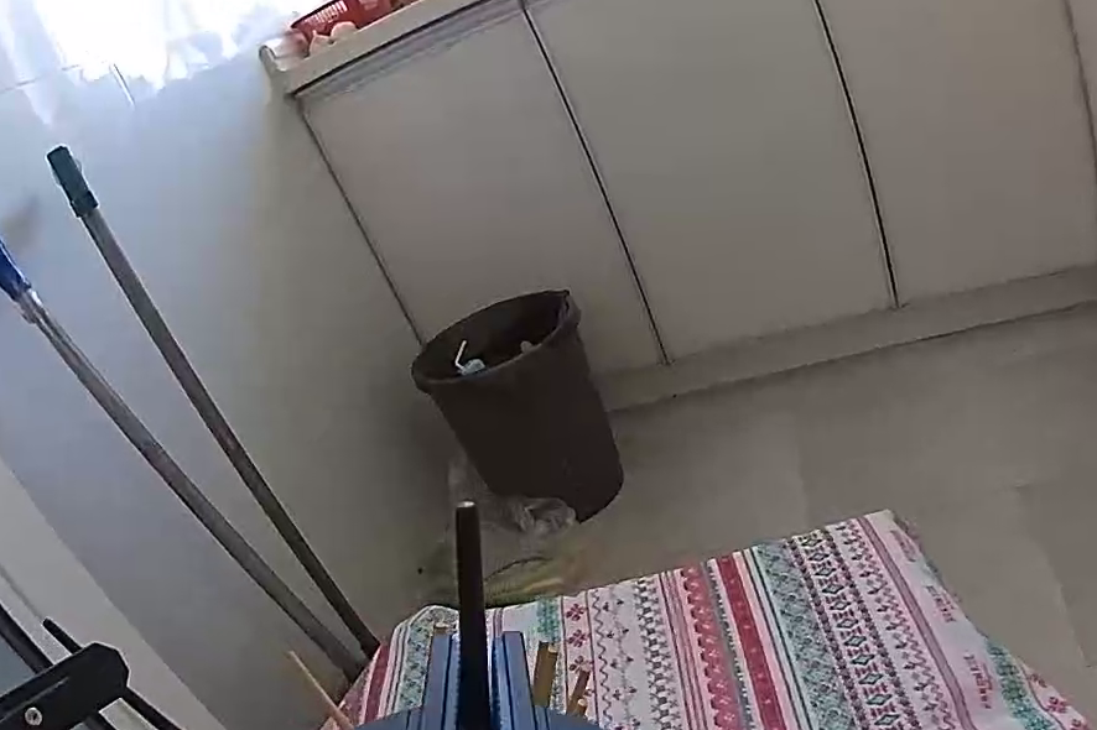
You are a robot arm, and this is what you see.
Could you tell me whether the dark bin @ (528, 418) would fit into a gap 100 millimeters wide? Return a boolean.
false

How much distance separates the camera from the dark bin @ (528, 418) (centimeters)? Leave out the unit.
104.2

